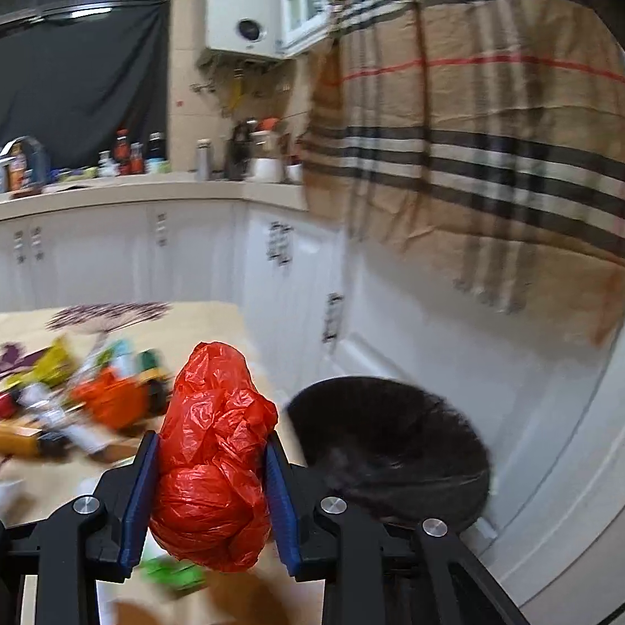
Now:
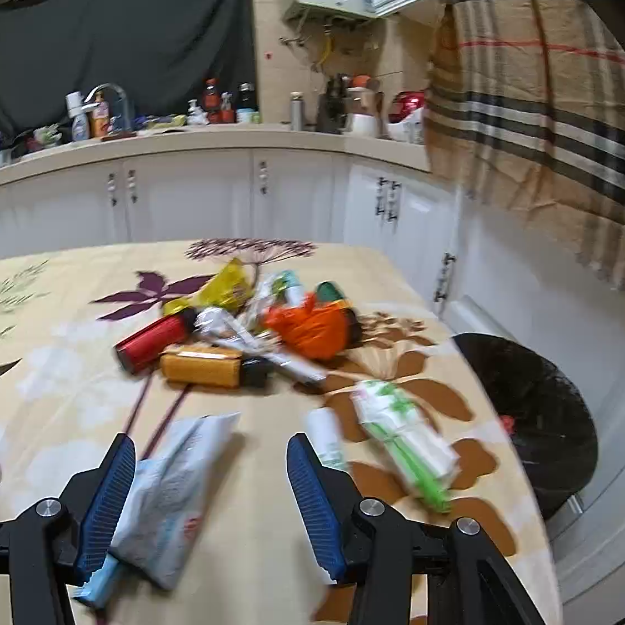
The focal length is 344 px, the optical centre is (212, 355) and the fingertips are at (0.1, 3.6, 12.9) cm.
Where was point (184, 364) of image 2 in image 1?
out of view
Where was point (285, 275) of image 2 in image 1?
[116, 344]
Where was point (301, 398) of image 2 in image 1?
[88, 467]
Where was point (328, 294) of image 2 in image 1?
[142, 364]
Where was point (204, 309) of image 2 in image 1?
[28, 385]
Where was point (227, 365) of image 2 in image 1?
[25, 440]
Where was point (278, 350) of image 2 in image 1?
[83, 421]
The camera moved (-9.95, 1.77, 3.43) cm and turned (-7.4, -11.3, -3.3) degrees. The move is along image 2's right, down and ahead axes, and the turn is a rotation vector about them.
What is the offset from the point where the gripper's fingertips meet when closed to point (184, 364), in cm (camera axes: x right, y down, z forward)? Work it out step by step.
Same point in image 1: out of view, so can't triangulate
Depth by eye ≈ 21.6 cm
Right of the camera = (x - centre x) * depth / focal length = (184 - 212) * 21.6 / 344 = -1.8 cm
Down from the camera = (y - centre y) * depth / focal length = (364 - 355) * 21.6 / 344 = 0.6 cm
From the fingertips = (right, down, depth) - fingertips = (-1.8, 0.6, 21.6) - (0.1, 3.6, 12.9) = (-1.9, -3.0, 8.7) cm
Between the fingers? no
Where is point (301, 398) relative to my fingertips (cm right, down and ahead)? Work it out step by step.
Same point in image 1: (88, 467)
Lens distortion: too large to triangulate
Depth by eye ≈ 20.9 cm
Right of the camera ≈ 5.6 cm
Down from the camera ≈ 2.7 cm
From the fingertips = (right, down, depth) - fingertips = (5.6, 2.7, 20.9) - (0.1, 3.6, 12.9) = (5.5, -0.9, 8.0) cm
Between the fingers? no
